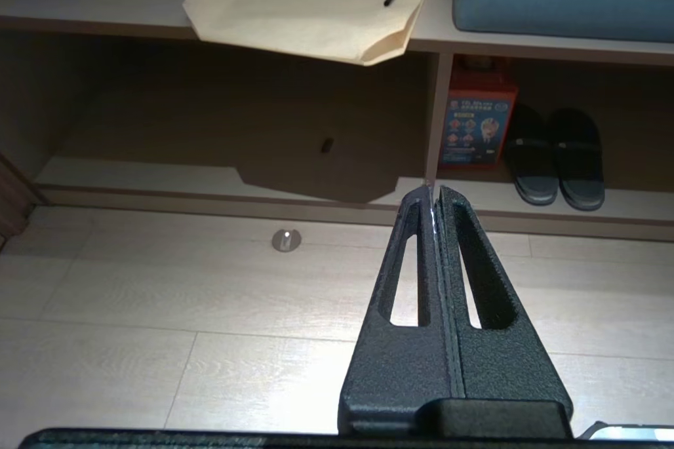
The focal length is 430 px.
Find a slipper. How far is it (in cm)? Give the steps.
Pixel: (528, 151)
Edge pixels: (505, 160), (551, 150)
Span in the image = √((551 − 505)² + (160 − 150)²) = 47 px
Real span ≈ 9.9 cm
Distance = focal length × real span / span in the image = 430 × 9.9 / 47 = 90.6 cm
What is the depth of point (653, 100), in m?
1.033
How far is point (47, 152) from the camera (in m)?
0.877
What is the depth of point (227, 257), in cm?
84.2
